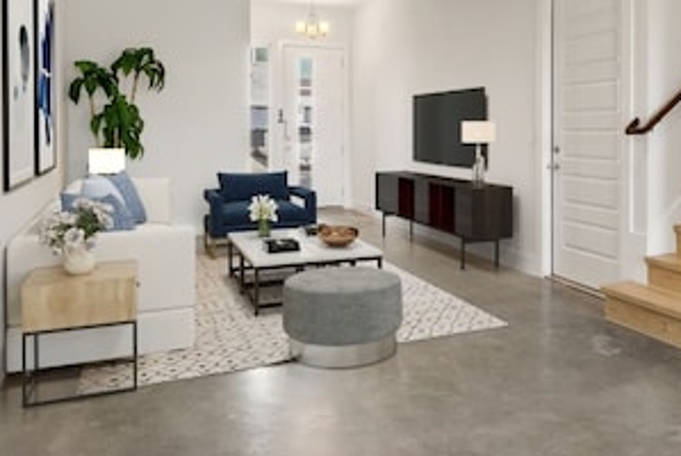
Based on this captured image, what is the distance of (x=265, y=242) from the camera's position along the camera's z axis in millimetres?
4980

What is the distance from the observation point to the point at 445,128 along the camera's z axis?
22.5 ft

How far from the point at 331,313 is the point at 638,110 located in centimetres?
247

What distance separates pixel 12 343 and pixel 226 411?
126cm

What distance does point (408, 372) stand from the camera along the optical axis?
11.5 feet

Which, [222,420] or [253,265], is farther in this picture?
[253,265]

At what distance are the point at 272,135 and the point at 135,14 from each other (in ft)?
8.56

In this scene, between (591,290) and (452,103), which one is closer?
(591,290)

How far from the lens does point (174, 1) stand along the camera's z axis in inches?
291

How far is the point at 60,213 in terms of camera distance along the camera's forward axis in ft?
11.9

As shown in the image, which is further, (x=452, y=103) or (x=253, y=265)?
(x=452, y=103)

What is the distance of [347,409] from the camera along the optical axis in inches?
122

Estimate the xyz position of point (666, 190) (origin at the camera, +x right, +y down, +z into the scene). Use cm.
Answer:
(220, -25, 436)

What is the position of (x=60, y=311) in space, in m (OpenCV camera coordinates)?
(-1.23, 0.35, 3.27)

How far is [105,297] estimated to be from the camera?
3.30 meters

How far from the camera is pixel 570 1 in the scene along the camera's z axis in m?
4.91

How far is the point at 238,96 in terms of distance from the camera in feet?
25.2

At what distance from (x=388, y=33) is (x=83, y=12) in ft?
11.3

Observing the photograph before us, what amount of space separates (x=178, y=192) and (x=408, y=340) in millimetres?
4392

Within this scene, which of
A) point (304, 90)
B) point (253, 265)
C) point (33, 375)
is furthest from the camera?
point (304, 90)

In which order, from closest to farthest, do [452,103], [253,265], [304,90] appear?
[253,265]
[452,103]
[304,90]

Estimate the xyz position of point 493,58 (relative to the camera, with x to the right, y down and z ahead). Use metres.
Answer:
(1.40, -1.56, 5.97)

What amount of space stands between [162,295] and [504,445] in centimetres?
203
